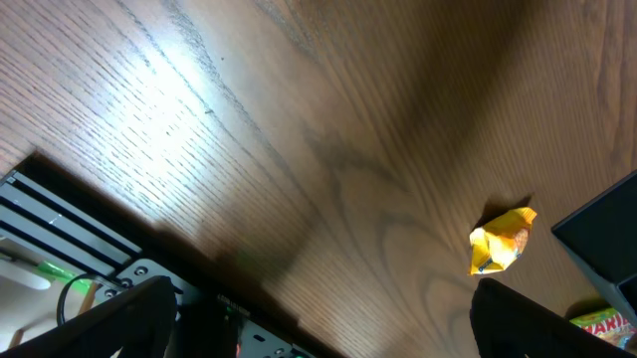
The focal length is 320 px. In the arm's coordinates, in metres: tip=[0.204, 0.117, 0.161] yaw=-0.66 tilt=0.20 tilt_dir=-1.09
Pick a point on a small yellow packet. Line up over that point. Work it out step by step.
Small yellow packet: pixel (499, 239)
Going straight down, the gripper lands at: (278, 107)
Gap right in the image ≈ 0.212 m
Gap up in the image ≈ -0.139 m
Image right, in the arm's axes = (cos(yaw), sin(yaw)) = (cos(-0.66), sin(-0.66)) = (0.790, -0.613)
Image up, in the arm's axes = (-sin(yaw), cos(yaw)) = (0.613, 0.790)
Move = gap right · image right + gap up · image up = 0.212 · (0.790, -0.613) + (-0.139) · (0.613, 0.790) = (0.082, -0.240) m
Target = tip + move = (0.204, 0.117) + (0.082, -0.240) = (0.286, -0.123) m
Distance to move = √(0.082² + (-0.240)²) = 0.254 m
Lined up to begin with (within 0.02 m)? 0.254 ≥ 0.02, so no
